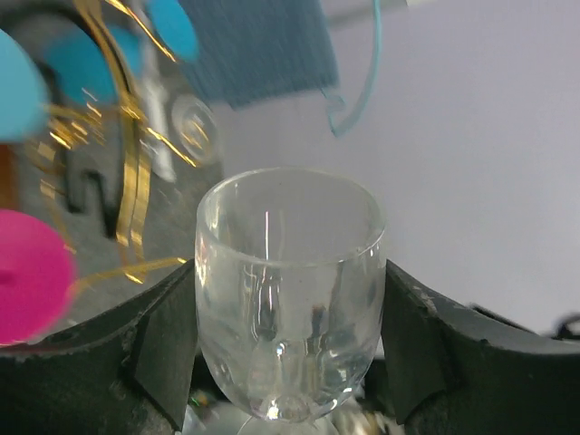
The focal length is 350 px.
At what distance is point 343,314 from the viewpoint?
11.3cm

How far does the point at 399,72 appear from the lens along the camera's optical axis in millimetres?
763

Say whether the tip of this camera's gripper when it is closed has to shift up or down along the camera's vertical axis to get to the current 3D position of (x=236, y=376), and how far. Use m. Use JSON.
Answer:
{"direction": "down", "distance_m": 0.035}

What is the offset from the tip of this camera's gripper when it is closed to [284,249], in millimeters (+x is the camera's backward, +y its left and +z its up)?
(-15, 3, 4)

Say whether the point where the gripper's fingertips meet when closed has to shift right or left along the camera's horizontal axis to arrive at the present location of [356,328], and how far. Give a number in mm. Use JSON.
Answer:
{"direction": "right", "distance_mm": 23}

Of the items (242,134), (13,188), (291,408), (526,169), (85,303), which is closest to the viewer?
(291,408)

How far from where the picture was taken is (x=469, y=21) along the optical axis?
697 mm

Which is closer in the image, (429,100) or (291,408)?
(291,408)

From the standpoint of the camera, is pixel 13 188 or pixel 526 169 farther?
pixel 526 169

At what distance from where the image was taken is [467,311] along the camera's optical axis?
0.089m

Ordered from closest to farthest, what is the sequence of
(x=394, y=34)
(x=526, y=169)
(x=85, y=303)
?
(x=85, y=303) < (x=526, y=169) < (x=394, y=34)

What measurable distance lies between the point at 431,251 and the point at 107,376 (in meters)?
0.807

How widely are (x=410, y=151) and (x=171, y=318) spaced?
76.1cm

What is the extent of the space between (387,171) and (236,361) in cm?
74.0

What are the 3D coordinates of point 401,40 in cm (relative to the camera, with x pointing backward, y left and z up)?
(-75.1, -22.6, 37.8)

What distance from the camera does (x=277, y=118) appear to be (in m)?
0.880

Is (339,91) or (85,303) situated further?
(339,91)

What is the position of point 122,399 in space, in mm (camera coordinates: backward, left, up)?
(-70, 34, -36)

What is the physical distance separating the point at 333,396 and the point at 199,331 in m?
0.052

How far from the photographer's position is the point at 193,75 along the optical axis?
55.7 centimetres

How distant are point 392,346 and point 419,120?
2.422 ft

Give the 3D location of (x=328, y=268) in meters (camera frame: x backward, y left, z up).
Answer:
(-0.105, -0.010, -0.015)

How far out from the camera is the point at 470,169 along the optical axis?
74.1 centimetres

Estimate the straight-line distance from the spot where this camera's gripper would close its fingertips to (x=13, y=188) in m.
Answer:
0.478

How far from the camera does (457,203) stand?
76.1 centimetres

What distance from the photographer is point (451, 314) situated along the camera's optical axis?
0.280 ft
